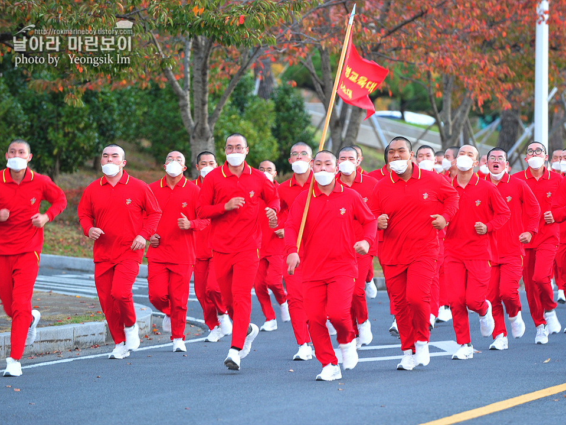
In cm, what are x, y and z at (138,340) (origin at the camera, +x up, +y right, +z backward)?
(-138, -156, -1751)

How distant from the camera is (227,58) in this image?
3857 cm

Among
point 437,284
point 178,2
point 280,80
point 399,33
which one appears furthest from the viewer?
point 280,80

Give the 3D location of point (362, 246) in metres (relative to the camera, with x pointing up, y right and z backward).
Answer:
(-0.29, 0.68, -13.81)

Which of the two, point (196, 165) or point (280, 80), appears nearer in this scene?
point (196, 165)

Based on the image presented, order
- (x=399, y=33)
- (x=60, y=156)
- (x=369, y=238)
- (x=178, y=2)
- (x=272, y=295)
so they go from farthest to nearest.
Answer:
(x=60, y=156) → (x=399, y=33) → (x=272, y=295) → (x=178, y=2) → (x=369, y=238)

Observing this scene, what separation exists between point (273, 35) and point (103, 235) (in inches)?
542

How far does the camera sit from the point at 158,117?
51.8m

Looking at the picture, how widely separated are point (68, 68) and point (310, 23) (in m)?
10.2

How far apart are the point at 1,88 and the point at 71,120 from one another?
6.89 feet

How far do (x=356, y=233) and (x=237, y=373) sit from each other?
1719 millimetres

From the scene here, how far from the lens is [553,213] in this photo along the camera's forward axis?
1585cm

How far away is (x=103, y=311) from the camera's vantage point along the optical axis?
57.2 ft

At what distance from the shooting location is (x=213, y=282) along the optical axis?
19883mm

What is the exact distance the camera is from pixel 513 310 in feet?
61.3

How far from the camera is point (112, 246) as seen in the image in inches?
669

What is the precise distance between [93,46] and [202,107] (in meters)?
7.56

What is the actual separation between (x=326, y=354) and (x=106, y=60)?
11458 millimetres

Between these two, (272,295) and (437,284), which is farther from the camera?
(272,295)

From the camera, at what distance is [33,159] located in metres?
46.0

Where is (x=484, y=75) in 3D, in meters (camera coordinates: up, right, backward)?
(3.09, 4.56, -36.71)

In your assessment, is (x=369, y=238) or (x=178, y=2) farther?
(x=178, y=2)

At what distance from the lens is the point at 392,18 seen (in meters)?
36.5
